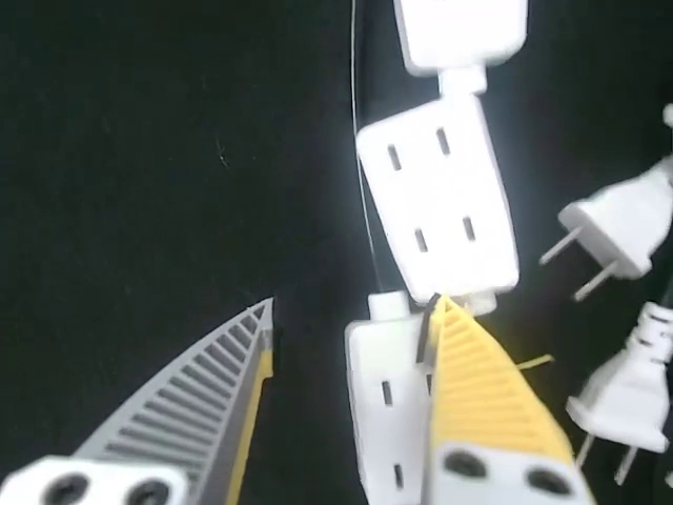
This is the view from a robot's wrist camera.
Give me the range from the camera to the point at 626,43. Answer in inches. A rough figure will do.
4
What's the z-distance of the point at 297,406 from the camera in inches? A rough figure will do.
5
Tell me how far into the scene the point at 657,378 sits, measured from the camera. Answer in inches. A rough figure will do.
4
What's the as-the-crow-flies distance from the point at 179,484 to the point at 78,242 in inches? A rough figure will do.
3
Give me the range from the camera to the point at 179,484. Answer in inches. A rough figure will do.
3
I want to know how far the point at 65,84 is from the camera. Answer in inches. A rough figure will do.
5
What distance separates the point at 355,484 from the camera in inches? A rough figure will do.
5
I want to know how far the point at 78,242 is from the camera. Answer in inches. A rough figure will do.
5
